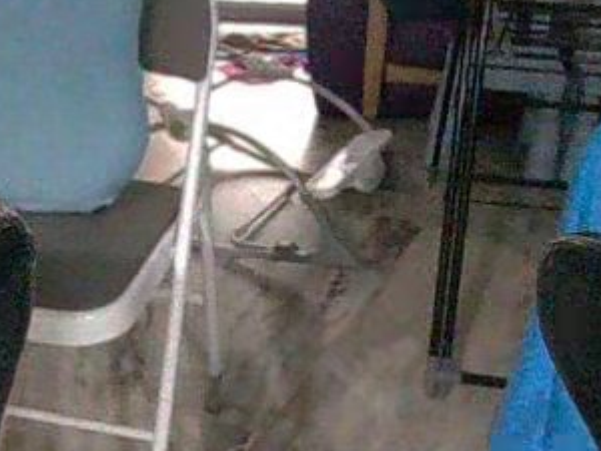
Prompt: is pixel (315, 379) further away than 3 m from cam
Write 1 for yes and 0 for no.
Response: 0

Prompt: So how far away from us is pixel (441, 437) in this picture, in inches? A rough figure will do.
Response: roughly 50 in

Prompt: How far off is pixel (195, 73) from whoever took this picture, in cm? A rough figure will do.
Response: roughly 101 cm

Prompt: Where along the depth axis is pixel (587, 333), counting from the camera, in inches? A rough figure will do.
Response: roughly 4 in

